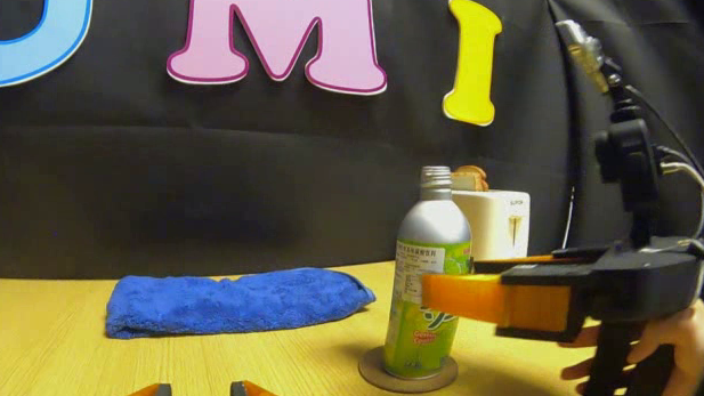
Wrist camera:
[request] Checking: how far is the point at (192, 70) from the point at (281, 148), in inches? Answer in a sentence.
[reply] I get 7.1 in.
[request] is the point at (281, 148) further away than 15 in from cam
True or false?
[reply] true
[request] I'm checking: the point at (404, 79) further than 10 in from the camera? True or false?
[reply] true
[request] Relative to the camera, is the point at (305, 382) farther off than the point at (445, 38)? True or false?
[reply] false
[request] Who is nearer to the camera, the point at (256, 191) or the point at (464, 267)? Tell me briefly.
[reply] Closer: the point at (464, 267)
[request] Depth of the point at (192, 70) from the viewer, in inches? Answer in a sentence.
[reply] I'd estimate 17.2 in.
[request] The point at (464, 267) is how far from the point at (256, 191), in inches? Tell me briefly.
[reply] ~13.6 in
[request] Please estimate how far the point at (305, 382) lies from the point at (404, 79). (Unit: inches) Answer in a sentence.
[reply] My estimate is 21.2 in.
